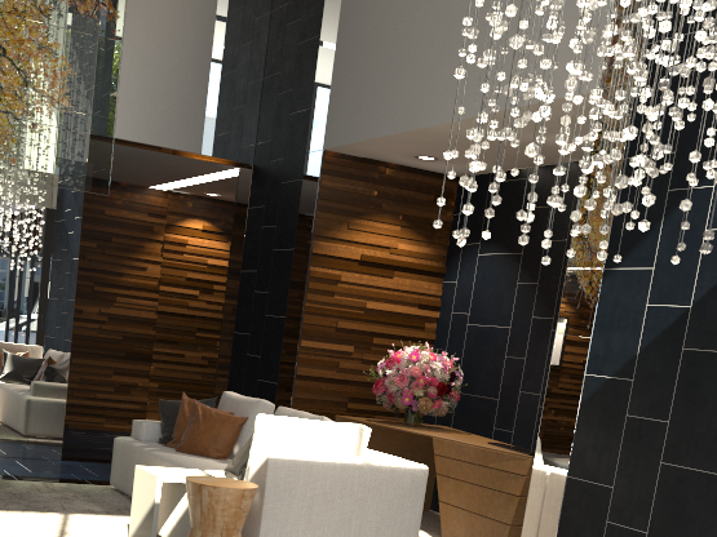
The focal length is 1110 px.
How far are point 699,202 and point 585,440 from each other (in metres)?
1.31

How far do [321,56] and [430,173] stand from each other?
129 centimetres

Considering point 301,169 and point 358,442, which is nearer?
point 358,442

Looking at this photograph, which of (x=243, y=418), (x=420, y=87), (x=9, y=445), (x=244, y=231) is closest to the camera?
(x=243, y=418)

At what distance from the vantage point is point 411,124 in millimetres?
8251

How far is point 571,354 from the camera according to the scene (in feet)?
20.9

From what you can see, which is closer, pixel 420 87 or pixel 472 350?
pixel 420 87

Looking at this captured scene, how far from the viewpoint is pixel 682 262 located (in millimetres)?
5784

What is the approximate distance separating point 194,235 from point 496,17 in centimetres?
927

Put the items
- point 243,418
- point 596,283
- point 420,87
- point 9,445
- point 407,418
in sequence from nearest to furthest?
point 596,283
point 243,418
point 420,87
point 407,418
point 9,445

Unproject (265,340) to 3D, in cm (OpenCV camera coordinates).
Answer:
(-80, 61, 985)

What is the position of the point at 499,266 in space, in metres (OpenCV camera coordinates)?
(1.11, 0.01, 9.29)

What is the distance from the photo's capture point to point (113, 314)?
12.9 m

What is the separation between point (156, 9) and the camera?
33.3 feet

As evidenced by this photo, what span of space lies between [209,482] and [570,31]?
3.25 metres

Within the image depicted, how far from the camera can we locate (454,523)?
7.83m

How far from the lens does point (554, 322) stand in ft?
28.1

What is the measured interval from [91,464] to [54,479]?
1.22 m

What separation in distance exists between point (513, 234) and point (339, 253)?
1.38 metres

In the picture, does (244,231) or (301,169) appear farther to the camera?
(244,231)

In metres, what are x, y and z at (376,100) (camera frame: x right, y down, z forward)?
(0.11, -1.18, 8.74)

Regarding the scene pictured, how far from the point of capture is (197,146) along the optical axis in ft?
33.9

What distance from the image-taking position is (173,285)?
13.3 m
